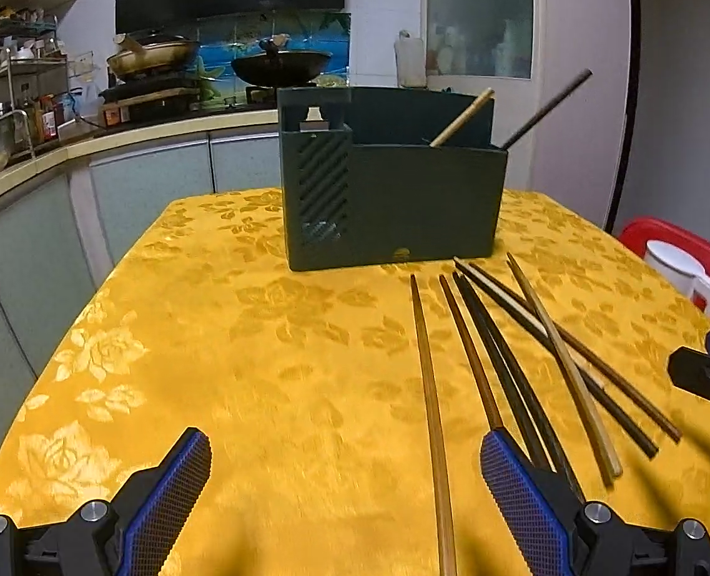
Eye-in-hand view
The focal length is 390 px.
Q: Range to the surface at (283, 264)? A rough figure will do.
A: 36 centimetres
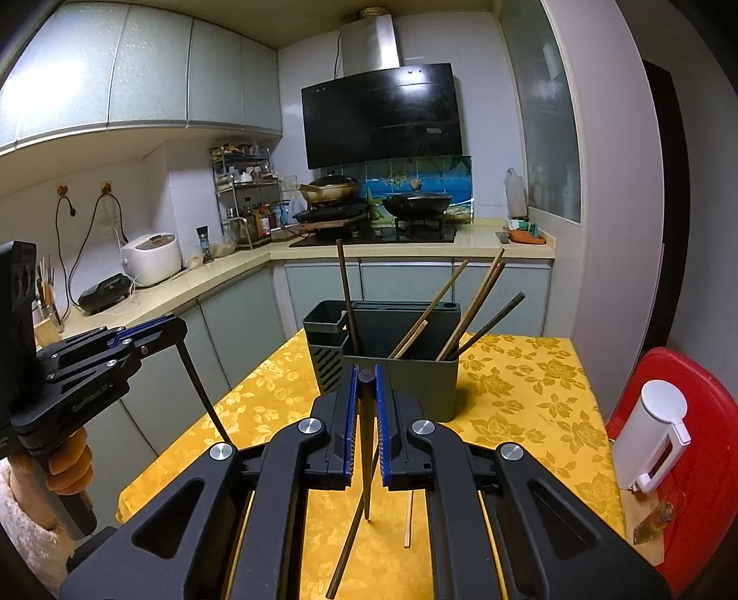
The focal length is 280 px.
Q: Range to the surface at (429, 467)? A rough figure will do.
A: 7 centimetres
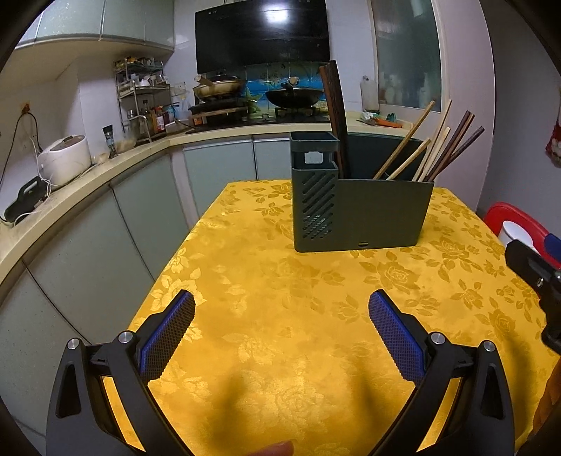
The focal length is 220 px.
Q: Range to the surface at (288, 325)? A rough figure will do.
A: 22 centimetres
